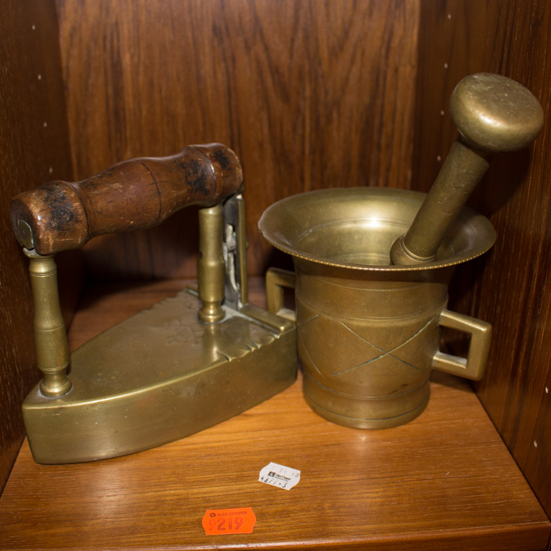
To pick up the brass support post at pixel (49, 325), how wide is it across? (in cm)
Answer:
1.7
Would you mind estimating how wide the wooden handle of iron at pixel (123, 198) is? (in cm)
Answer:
3.7
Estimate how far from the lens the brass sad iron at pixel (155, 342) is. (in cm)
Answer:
57.8
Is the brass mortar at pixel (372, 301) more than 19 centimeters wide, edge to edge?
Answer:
No
